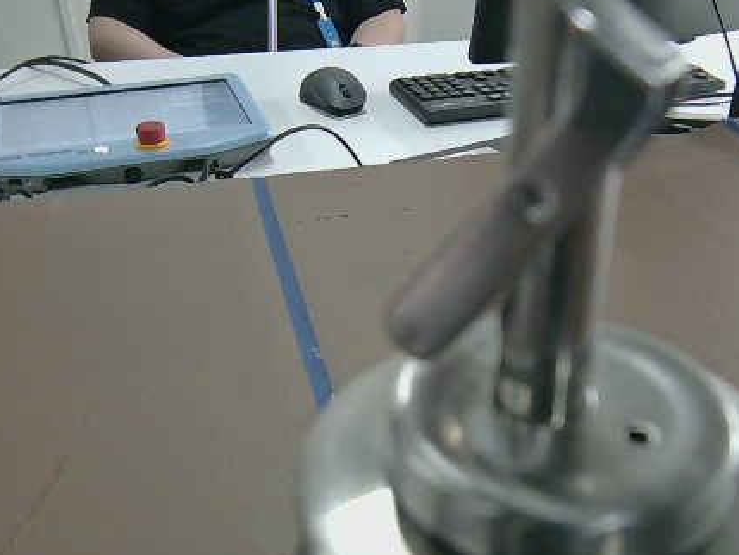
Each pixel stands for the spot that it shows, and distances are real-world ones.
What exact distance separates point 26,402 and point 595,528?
0.319 metres

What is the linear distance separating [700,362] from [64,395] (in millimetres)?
312

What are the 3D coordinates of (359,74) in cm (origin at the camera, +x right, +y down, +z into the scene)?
(-1.3, -28.5, 114.9)

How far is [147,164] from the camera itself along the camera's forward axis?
82.4 cm

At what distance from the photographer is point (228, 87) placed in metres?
1.004

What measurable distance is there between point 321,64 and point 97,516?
97.0 centimetres

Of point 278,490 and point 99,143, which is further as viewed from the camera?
point 99,143

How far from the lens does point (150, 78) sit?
1120 millimetres

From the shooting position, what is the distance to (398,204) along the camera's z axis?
558 mm

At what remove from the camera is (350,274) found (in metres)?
0.475

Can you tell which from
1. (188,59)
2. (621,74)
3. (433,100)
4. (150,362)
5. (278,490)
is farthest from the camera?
(188,59)

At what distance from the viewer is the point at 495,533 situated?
132mm

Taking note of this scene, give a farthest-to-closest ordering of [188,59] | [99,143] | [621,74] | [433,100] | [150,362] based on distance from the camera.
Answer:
1. [188,59]
2. [433,100]
3. [99,143]
4. [150,362]
5. [621,74]

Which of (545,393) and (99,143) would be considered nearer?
(545,393)

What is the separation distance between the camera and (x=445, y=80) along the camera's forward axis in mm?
1077

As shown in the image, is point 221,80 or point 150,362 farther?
point 221,80

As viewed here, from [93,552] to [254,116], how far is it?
0.672m

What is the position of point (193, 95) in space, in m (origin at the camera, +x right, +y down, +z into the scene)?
(-0.207, -0.215, 0.984)

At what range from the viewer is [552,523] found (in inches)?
5.07

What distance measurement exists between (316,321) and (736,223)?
302 millimetres

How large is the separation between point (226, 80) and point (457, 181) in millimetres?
525

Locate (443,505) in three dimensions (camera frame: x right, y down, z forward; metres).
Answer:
(0.013, 0.040, 0.137)

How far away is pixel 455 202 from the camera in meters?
0.560
